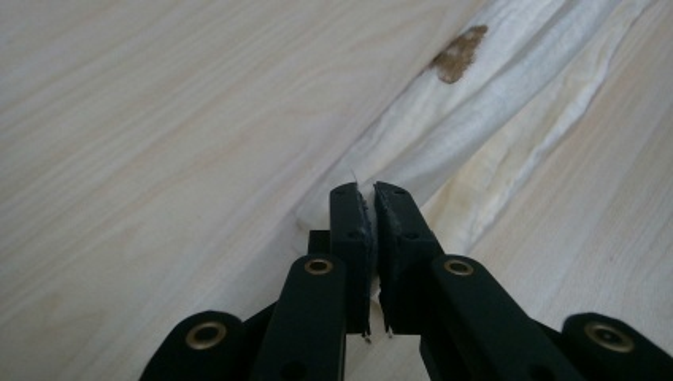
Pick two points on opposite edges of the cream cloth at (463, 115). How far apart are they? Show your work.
Real span ≈ 7.6 cm
Opposite edges: (419, 75), (528, 175)
Span in the image = sqrt((528 - 419)^2 + (175 - 75)^2) = 148 px
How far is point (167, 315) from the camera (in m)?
0.141
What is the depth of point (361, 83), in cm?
18.8
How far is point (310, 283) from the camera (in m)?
0.067
